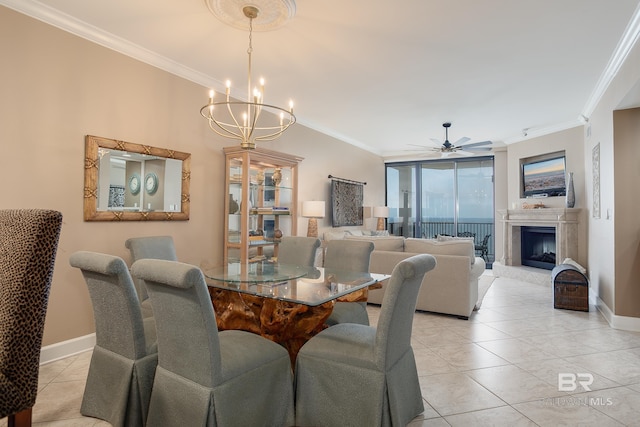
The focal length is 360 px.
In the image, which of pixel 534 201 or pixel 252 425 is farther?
pixel 534 201

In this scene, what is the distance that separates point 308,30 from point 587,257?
5.41m

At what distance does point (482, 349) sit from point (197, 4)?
141 inches

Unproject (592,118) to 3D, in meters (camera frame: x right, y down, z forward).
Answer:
(3.72, -1.30, 4.92)

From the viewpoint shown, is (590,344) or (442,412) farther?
(590,344)

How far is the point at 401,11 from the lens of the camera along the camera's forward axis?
8.89ft

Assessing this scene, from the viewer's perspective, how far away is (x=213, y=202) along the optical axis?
408cm

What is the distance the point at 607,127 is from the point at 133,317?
195 inches

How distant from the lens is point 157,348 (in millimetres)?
1954

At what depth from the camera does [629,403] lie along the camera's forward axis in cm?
223

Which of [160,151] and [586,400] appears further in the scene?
[160,151]

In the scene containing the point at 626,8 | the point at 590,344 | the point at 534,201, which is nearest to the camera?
the point at 626,8

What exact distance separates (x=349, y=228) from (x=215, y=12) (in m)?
4.93

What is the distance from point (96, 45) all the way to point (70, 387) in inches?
106

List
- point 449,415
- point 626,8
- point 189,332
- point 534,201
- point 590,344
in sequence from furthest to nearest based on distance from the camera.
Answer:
point 534,201, point 590,344, point 626,8, point 449,415, point 189,332

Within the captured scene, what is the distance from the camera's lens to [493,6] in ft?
8.64

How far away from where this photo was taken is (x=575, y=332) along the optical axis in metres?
3.56

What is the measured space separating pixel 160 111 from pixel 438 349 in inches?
134

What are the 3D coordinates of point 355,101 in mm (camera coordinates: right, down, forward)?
(470, -1484, 4773)

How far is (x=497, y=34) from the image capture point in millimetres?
3035

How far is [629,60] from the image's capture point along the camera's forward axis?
3.23m

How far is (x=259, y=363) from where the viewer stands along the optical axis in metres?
1.79

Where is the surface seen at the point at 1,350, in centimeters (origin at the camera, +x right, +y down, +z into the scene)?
(-100, 43, 113)
